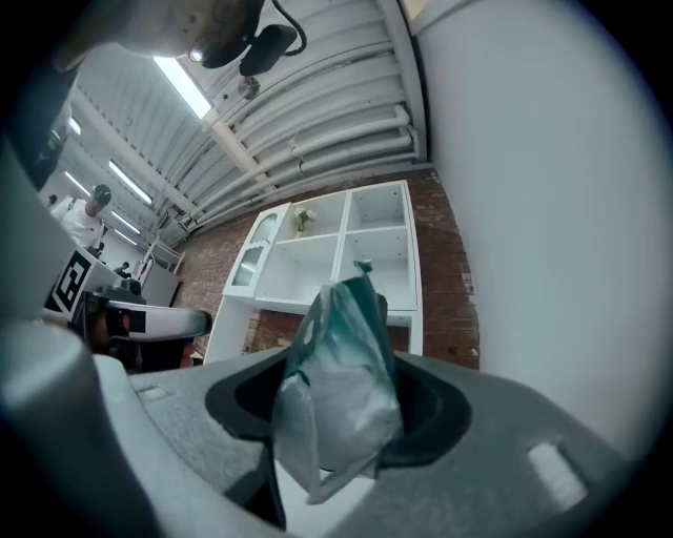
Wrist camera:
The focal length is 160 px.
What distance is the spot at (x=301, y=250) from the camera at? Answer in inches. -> 35.8 in
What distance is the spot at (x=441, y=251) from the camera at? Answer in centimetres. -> 84.8 cm
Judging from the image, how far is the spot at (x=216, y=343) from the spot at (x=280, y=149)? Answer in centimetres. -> 211.9 cm
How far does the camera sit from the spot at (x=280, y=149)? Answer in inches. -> 65.0 in
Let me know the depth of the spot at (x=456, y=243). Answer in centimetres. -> 83.1 cm
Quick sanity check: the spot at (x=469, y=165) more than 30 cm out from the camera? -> Yes
